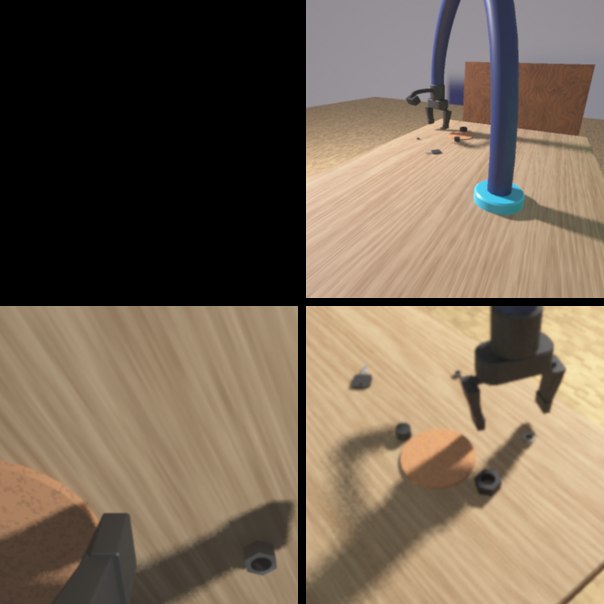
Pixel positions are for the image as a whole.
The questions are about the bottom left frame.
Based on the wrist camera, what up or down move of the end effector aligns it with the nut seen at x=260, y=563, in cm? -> Go 3cm down.
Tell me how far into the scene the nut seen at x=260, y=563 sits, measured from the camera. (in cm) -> 16cm or so.
